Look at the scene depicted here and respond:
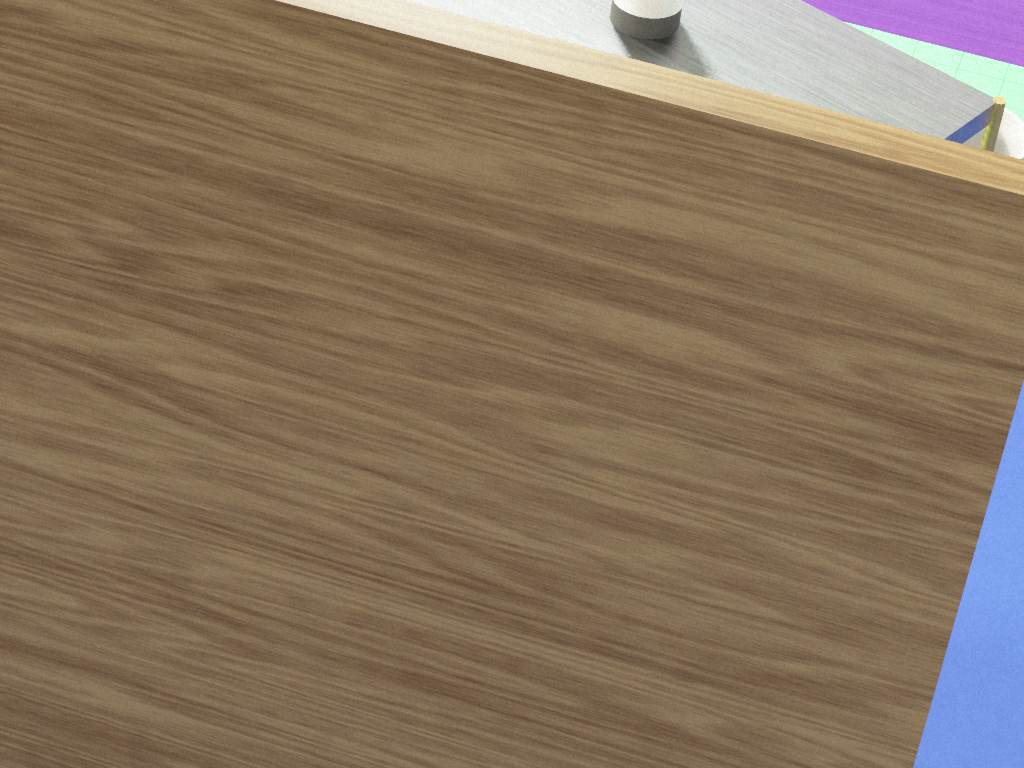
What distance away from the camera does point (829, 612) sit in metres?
1.001

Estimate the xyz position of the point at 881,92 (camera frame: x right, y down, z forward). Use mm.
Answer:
(223, -176, 1647)

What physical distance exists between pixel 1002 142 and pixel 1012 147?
0.011 metres

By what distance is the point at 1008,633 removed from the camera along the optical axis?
106.01 inches

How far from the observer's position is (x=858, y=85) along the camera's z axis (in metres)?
1.650

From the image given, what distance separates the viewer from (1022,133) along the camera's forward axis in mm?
1796

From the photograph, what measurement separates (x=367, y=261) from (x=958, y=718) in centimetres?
173.3

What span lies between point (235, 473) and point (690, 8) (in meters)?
0.734

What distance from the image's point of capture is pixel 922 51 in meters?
2.063

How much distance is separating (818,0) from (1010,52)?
251 mm

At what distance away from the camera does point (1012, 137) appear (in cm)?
180.9

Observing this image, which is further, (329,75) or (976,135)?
(976,135)

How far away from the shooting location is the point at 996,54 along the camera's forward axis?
135.39 inches

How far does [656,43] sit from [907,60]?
0.156 meters

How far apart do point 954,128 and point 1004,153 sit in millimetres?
208

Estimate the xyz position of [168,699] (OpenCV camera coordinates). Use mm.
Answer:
(-144, 132, 1143)

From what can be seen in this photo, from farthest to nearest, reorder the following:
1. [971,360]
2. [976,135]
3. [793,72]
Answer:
[976,135] > [793,72] > [971,360]

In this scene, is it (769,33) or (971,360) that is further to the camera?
(769,33)

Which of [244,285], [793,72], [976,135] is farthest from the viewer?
[976,135]

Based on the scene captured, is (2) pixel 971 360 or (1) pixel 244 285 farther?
(1) pixel 244 285

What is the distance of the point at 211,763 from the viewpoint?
3.803 feet

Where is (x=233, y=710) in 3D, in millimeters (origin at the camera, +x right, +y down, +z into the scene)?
(-116, 136, 1135)

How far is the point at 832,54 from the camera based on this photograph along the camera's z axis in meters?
1.674
